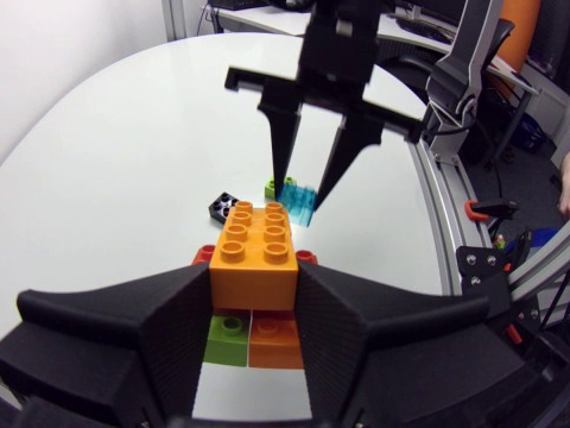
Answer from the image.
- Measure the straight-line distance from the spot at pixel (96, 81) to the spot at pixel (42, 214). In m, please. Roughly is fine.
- I get 0.48 meters.
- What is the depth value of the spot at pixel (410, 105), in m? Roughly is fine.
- The depth is 0.55 meters.
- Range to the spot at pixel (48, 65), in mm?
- Depth: 429 millimeters.
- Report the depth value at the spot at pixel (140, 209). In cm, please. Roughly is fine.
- 33 centimeters.
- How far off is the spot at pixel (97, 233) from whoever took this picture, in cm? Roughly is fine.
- Roughly 30 centimeters from the viewpoint.
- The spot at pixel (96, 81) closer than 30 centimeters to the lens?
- nope
